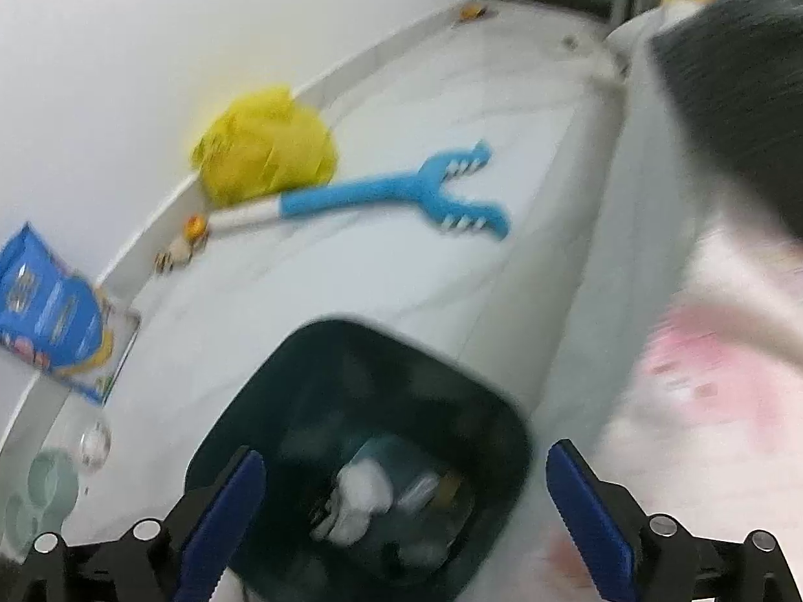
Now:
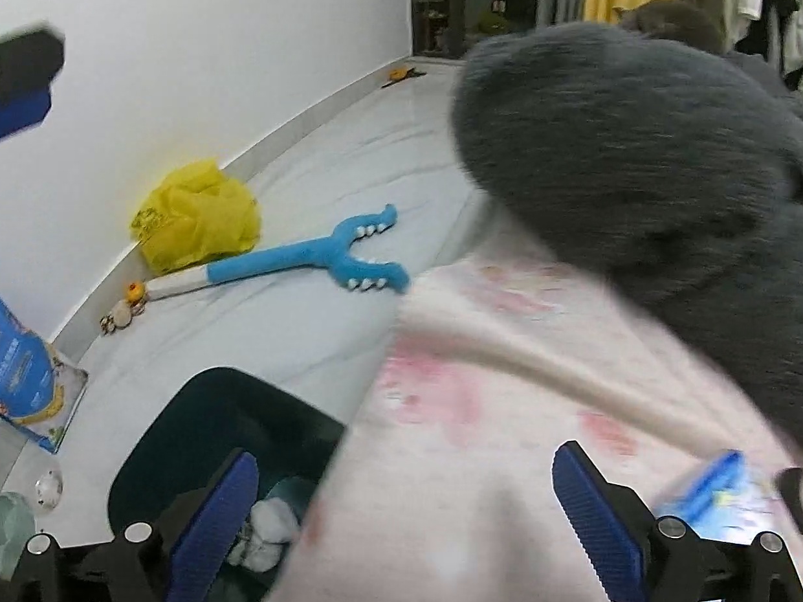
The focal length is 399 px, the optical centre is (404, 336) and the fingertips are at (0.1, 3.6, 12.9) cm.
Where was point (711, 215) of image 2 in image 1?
out of view
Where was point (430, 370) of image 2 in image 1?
[715, 354]
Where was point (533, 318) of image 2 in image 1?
[802, 303]
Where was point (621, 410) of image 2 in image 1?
out of view
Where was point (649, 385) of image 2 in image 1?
out of view
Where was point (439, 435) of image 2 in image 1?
[744, 440]
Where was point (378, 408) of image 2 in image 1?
[660, 400]
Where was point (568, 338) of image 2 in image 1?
out of view
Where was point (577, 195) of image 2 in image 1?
out of view
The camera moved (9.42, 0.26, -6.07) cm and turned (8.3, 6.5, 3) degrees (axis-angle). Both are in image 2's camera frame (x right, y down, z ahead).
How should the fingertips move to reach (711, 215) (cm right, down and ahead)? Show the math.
In image 1: out of view, so can't triangulate
Depth ≈ 13.7 cm
Right of the camera ≈ 14.2 cm
Down from the camera ≈ -5.6 cm
From the fingertips = (right, down, depth) − fingertips = (14.2, -5.6, 13.7) − (0.1, 3.6, 12.9) = (14.1, -9.2, 0.8) cm
Between the fingers? no
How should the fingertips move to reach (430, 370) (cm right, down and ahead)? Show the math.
In image 1: (715, 354)
Lens distortion: too large to triangulate
Depth ≈ 19.0 cm
Right of the camera = (x − centre x) × depth / focal length = (430 − 404) × 19.0 / 399 = 1.2 cm
Down from the camera = (y − centre y) × depth / focal length = (370 − 336) × 19.0 / 399 = 1.6 cm
From the fingertips = (right, down, depth) − fingertips = (1.2, 1.6, 19.0) − (0.1, 3.6, 12.9) = (1.1, -2.0, 6.1) cm
Between the fingers? no
